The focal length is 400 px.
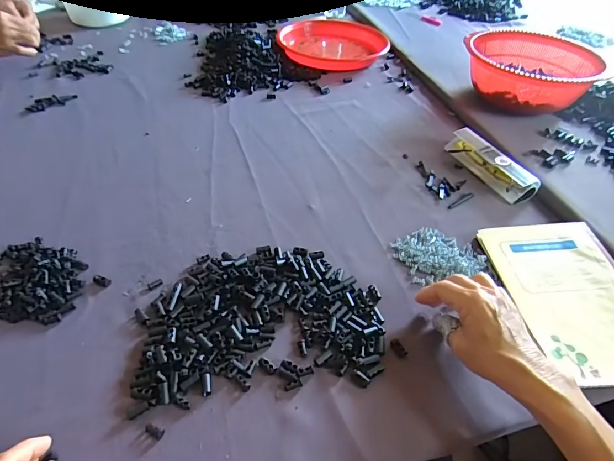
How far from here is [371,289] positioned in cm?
45.2

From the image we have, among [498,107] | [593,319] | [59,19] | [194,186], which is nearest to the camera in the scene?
[593,319]

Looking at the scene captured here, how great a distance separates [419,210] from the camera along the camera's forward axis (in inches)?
22.10

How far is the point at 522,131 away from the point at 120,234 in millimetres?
669

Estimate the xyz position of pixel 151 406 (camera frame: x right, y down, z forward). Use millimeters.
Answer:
(-138, 155, 352)

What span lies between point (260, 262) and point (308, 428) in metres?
0.191

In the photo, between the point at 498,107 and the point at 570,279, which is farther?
the point at 498,107

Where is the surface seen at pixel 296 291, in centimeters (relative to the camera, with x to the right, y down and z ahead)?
(-1.2, 6.8, 44.4)

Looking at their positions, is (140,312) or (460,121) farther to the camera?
(460,121)

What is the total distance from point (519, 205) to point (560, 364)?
0.852 feet

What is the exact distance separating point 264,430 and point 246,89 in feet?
2.170

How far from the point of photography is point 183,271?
1.530ft

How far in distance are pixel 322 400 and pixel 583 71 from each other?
789 mm

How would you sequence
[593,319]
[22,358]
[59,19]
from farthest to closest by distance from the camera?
[59,19] → [593,319] → [22,358]

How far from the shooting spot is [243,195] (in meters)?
0.574

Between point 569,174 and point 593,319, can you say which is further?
point 569,174

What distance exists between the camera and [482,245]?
50.3cm

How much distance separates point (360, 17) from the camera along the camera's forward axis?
3.794 feet

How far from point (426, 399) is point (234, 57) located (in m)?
0.741

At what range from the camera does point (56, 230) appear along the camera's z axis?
51.8 centimetres

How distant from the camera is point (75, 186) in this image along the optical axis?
58.2cm

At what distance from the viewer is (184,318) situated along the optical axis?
1.362 feet

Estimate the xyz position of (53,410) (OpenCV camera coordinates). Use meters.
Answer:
(-0.224, 0.159, 0.352)
